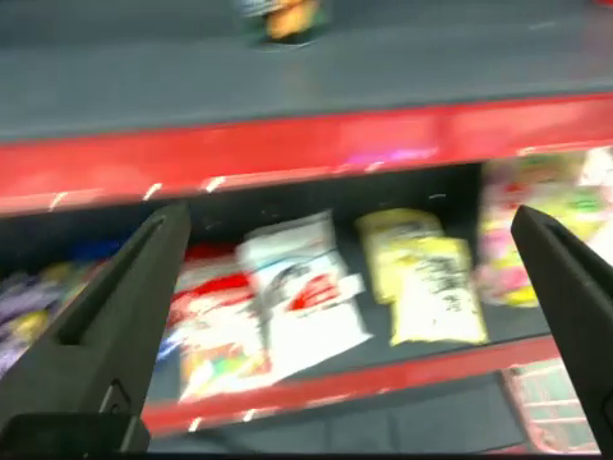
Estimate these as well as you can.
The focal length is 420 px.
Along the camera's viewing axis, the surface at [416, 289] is 653 mm out.
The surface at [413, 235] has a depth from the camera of 737 mm.
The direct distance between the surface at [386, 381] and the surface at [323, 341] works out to 112 mm.
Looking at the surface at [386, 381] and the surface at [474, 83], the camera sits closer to the surface at [474, 83].
